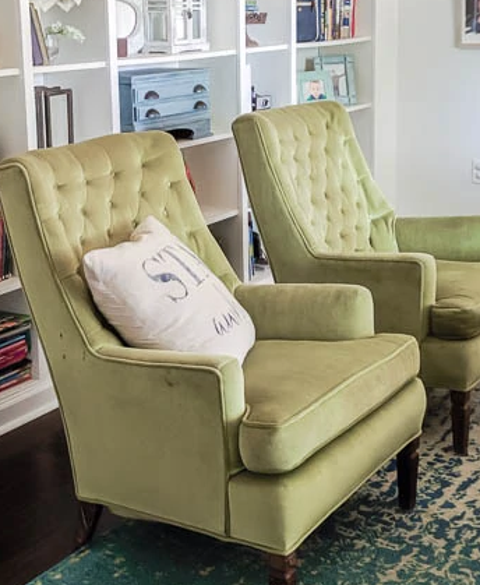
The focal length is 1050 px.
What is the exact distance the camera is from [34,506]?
9.55 feet

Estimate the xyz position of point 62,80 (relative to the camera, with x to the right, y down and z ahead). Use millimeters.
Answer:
(-634, -754, 3683)

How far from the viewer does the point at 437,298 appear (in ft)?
10.5

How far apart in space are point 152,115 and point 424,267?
1.28 m

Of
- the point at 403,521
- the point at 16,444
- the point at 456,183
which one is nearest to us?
the point at 403,521

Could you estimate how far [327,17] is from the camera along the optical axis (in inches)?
199

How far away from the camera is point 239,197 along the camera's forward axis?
14.3ft

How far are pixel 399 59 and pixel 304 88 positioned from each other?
0.88m

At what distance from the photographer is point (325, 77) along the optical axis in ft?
16.9

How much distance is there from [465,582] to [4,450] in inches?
58.2

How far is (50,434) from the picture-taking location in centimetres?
338

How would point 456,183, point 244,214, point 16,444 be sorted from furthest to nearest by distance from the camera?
point 456,183
point 244,214
point 16,444

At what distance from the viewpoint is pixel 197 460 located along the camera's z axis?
2.31 m

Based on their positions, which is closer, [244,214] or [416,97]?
[244,214]

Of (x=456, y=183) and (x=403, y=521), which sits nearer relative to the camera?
(x=403, y=521)

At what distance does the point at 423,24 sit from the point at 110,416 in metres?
3.74

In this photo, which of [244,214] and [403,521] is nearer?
[403,521]

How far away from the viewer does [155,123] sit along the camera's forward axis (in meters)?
3.87

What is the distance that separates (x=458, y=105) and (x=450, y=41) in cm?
34

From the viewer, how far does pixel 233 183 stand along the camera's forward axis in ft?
14.3

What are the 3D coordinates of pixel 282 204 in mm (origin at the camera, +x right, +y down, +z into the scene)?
(132, -272, 3240)

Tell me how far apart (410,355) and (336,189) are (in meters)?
1.02

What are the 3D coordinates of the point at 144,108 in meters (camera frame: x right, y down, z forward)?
(-0.35, -0.67, 3.80)
